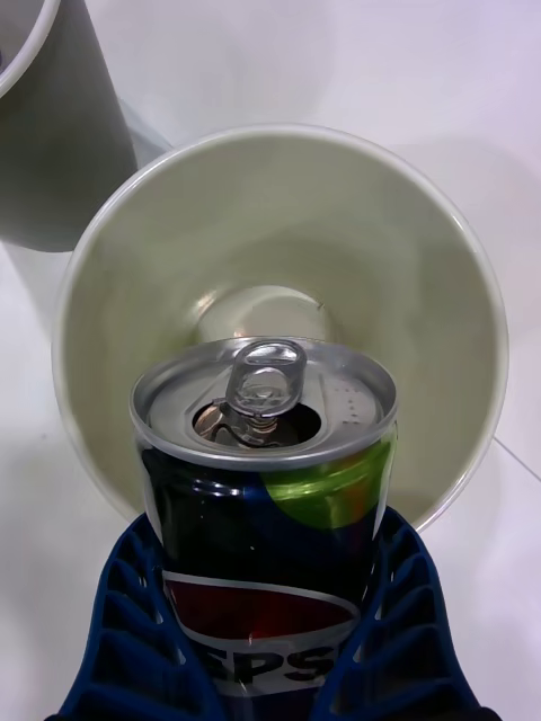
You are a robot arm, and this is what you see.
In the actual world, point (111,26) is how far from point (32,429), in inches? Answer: Estimated: 16 in.
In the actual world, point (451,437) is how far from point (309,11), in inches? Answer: Estimated: 18 in.
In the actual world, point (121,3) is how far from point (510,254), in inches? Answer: Estimated: 18 in.
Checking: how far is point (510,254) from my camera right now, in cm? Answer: Close to 45 cm.
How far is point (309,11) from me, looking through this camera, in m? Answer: 0.45 m, roughly.
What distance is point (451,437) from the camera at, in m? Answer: That's 0.23 m.
